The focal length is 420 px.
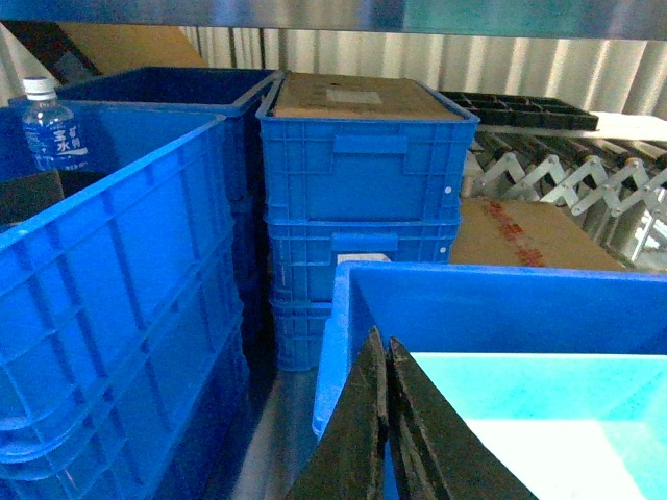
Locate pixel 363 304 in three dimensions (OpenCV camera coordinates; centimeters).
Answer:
(2.3, 5.4, 51.5)

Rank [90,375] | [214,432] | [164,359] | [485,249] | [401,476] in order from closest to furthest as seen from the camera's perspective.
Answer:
1. [401,476]
2. [90,375]
3. [164,359]
4. [214,432]
5. [485,249]

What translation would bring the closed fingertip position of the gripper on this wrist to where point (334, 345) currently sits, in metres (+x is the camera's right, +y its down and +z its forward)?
(-0.017, 0.053, 0.273)

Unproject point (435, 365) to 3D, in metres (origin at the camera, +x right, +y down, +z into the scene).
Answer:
(0.097, 0.112, 0.449)

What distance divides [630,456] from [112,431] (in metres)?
0.53

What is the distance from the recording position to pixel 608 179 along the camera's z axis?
1.09 m

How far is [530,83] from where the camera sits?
1.53m

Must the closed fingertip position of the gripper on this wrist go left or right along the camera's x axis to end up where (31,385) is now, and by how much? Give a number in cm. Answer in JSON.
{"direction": "left", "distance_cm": 21.3}

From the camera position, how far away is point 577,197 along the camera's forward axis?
1.12 metres

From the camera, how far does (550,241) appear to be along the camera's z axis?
0.92 metres

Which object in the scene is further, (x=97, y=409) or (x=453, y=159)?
(x=453, y=159)

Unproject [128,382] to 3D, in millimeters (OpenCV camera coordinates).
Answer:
(-194, 111, 379)

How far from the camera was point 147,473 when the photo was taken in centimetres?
41.5

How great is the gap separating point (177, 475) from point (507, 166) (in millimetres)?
986

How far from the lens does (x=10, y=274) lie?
248mm

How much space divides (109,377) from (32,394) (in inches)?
3.02

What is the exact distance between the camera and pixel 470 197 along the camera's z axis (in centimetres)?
109.1

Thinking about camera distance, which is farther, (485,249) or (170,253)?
(485,249)

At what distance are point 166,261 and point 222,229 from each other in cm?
16.2

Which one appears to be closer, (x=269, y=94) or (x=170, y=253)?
(x=170, y=253)

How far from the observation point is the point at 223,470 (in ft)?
2.02

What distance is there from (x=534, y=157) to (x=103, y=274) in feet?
3.50

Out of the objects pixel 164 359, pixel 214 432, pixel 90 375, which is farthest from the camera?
pixel 214 432

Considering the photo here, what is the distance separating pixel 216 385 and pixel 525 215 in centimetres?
79.9

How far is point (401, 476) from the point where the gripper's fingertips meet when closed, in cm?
3.3

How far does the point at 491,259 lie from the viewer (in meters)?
0.84

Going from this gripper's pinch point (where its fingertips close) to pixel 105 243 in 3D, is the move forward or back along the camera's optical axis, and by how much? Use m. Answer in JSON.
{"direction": "forward", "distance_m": 0.234}
